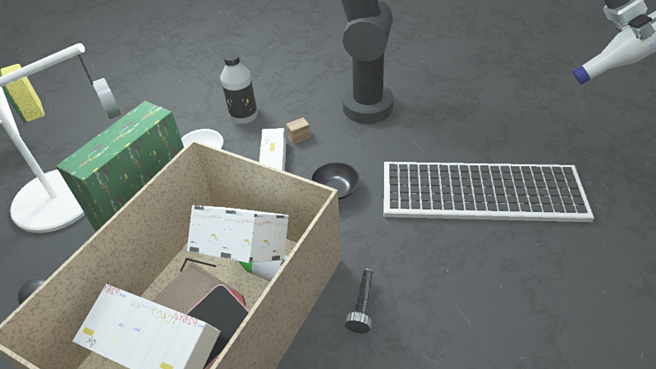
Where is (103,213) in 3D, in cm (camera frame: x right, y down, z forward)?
(-32.7, 4.2, 74.6)

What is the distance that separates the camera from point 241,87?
1037 millimetres

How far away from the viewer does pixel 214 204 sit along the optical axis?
3.002 ft

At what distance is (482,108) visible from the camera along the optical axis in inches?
43.21

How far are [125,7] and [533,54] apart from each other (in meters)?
1.153

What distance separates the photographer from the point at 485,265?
0.819 meters

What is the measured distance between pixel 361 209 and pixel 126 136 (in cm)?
41.1

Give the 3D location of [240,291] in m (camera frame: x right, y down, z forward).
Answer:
(-0.139, 0.170, 0.808)

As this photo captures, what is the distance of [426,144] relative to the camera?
1.027 meters

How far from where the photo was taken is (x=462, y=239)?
85.8cm

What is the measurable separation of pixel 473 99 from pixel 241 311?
2.345 ft

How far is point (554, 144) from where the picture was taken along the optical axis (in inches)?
39.67

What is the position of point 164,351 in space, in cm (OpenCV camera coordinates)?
(-19.8, 20.2, 61.9)

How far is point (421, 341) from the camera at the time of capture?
0.736m

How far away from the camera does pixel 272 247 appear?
0.724 m

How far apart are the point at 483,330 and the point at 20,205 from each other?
0.842 m

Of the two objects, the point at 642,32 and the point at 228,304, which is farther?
the point at 642,32

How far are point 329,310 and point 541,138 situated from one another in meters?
0.572

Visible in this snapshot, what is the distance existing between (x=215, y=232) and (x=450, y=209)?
1.345 ft
